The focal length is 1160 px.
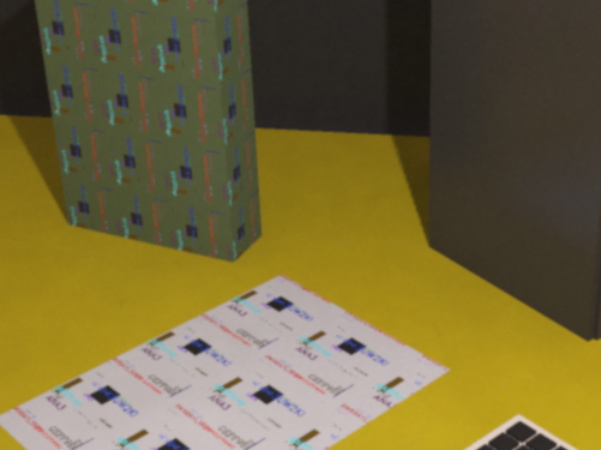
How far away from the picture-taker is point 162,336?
1005 mm

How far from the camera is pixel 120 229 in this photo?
1155 millimetres

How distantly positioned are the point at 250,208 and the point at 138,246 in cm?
11.9

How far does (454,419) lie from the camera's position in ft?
2.925

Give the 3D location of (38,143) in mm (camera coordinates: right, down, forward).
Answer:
(-306, -96, 1363)

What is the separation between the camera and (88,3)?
3.420ft

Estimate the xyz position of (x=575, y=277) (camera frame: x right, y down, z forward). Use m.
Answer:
(0.228, 0.044, 0.959)

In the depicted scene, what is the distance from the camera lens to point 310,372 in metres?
0.951

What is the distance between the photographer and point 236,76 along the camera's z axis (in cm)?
104.2

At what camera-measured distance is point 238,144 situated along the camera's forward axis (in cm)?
106.9

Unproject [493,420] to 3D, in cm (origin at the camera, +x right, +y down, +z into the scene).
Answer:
(14.8, 14.9, 88.8)

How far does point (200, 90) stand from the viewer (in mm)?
1030

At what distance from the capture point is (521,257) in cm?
100.8
